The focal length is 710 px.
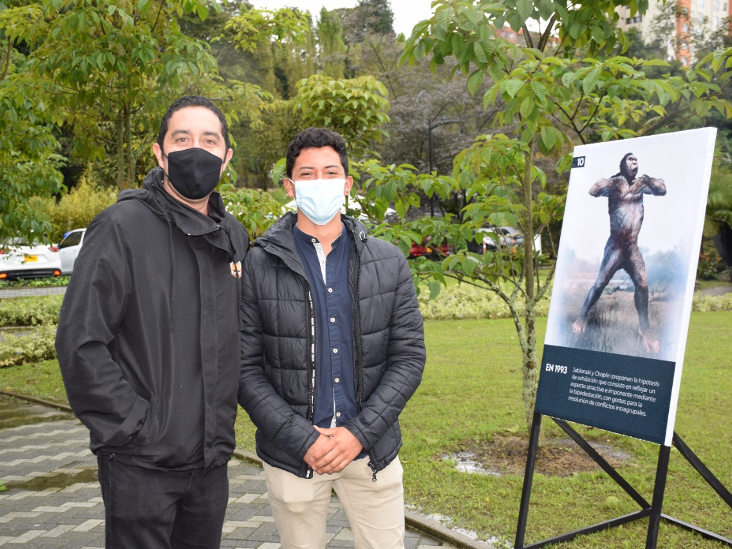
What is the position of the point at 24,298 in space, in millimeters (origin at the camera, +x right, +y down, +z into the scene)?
(-8753, 611, 18399)

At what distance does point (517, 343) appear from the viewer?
37.4 feet

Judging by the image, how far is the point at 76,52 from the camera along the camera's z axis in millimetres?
6607

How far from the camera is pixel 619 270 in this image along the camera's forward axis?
3.65 m

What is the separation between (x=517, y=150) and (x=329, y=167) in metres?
2.44

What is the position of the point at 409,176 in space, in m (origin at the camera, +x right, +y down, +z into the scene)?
(0.32, -0.72, 5.20)

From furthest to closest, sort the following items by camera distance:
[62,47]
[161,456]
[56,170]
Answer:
1. [56,170]
2. [62,47]
3. [161,456]

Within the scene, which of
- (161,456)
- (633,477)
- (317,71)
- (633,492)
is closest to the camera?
(161,456)

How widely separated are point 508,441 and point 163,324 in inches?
169

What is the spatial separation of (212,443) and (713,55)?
12.8 ft

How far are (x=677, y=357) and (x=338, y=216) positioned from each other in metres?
1.70

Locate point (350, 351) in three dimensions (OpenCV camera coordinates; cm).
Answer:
(-6, 31, 285)

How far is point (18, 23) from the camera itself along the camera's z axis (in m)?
7.27

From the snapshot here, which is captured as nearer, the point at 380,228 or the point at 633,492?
the point at 633,492

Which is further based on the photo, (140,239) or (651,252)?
(651,252)

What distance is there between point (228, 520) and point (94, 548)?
0.83m

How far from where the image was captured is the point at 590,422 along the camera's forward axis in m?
3.58

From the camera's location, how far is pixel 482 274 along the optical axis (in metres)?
5.74

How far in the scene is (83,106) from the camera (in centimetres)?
800

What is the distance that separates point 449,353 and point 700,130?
766 cm

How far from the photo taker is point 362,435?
270 cm

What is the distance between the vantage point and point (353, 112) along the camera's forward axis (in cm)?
798

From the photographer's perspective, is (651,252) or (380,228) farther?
(380,228)
